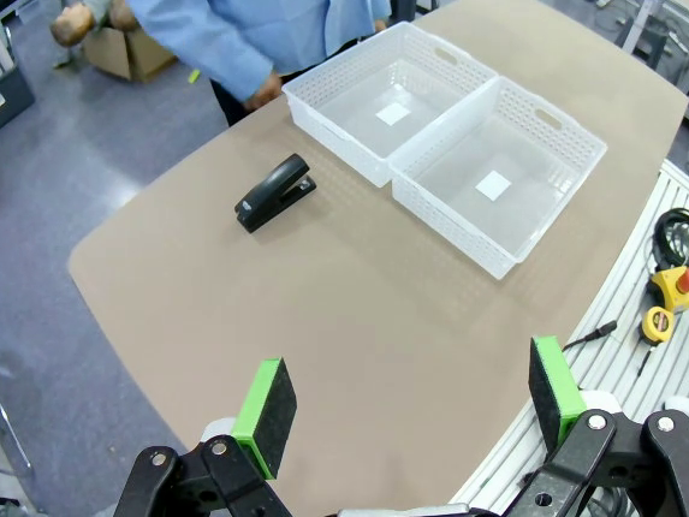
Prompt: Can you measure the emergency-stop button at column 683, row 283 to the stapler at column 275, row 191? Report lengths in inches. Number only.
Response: 27.5

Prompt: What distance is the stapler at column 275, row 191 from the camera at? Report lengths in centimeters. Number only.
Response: 56.1

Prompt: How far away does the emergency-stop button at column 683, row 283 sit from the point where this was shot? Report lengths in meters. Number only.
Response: 0.643

